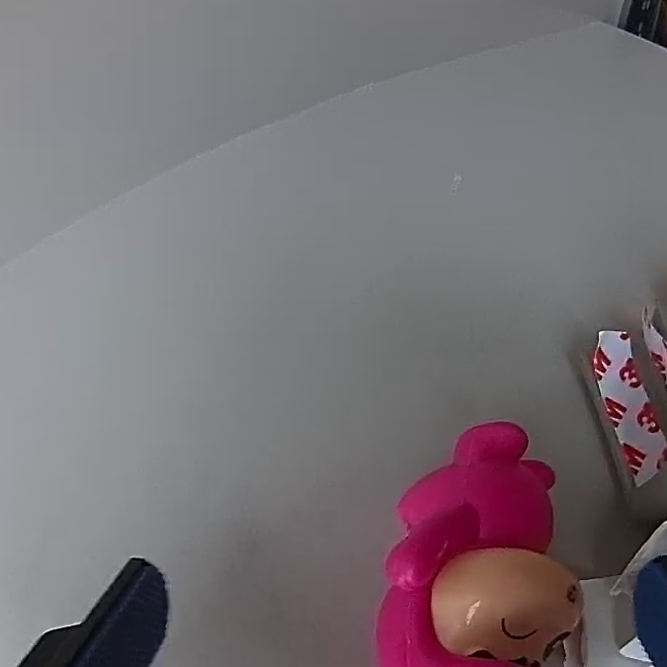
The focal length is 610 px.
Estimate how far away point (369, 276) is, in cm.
20.2
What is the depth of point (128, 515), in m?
0.142
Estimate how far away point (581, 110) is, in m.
0.310
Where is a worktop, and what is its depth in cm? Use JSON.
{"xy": [223, 298], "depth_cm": 19.0}
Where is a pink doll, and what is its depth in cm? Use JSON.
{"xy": [480, 605], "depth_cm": 10.2}
